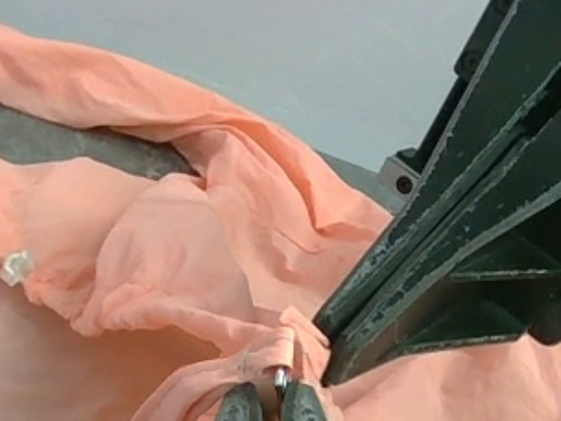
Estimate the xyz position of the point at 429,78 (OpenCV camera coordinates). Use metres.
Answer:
(0.122, -0.107, 0.671)

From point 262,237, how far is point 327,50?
0.233 m

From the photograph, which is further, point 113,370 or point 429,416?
point 429,416

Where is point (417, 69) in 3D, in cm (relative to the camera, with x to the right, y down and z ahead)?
(11.2, -11.4, 66.7)

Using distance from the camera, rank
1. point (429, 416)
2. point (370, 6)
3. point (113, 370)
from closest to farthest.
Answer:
point (113, 370), point (429, 416), point (370, 6)

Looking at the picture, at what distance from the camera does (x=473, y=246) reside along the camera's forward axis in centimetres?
18.6

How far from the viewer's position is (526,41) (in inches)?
7.88

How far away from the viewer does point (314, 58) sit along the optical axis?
663 mm

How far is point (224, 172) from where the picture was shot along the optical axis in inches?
19.30

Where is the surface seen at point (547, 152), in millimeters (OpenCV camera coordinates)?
(63, -13, 190)

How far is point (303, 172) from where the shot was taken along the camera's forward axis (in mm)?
534

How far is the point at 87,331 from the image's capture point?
357mm

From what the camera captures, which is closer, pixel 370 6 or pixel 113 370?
pixel 113 370

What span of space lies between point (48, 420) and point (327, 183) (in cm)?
27.4

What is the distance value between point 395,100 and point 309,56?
3.23 inches

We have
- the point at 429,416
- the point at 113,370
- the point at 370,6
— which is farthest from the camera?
the point at 370,6

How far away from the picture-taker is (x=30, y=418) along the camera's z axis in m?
0.321

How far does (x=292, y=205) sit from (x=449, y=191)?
0.317 m

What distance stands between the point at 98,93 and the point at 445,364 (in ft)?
0.907

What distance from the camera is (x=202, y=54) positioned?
0.660 m

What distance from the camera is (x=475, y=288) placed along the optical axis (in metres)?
0.215

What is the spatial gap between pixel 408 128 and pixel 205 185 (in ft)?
0.811
